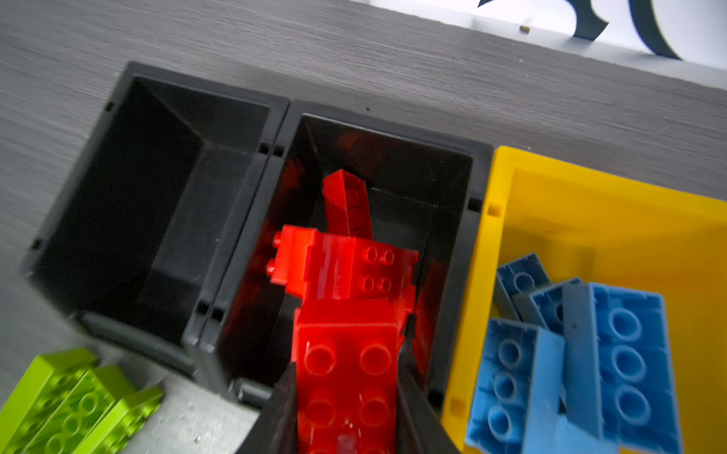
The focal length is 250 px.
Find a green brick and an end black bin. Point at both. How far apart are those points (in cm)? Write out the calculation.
Green brick: at (109, 437), depth: about 17.0 cm
End black bin: at (132, 248), depth: about 19.9 cm
Difference across the image: about 11.7 cm
Depth difference = 19.9 - 17.0 = 2.9 cm
Straight-line distance = sqrt(difference across the image^2 + depth difference^2) = sqrt(11.7^2 + 2.9^2) = 12.1 cm
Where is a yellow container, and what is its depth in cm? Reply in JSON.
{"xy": [614, 230], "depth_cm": 15.7}
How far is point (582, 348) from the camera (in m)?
0.123
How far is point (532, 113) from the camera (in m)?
0.231
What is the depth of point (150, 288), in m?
0.214
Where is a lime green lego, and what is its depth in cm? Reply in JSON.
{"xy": [104, 386], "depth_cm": 18.3}
